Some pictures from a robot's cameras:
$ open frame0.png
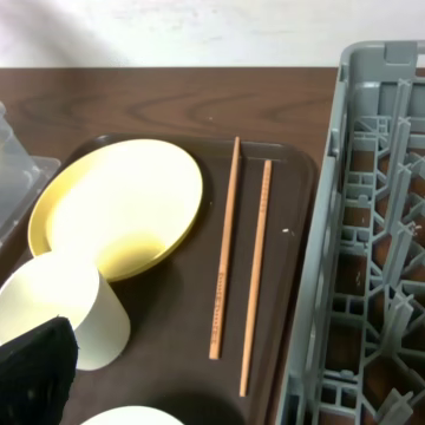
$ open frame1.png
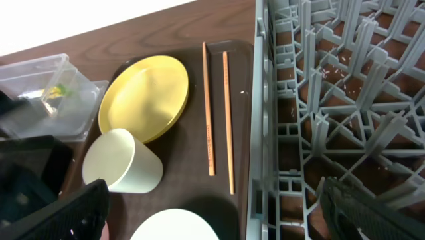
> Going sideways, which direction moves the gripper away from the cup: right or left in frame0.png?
right
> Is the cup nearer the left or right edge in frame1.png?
left
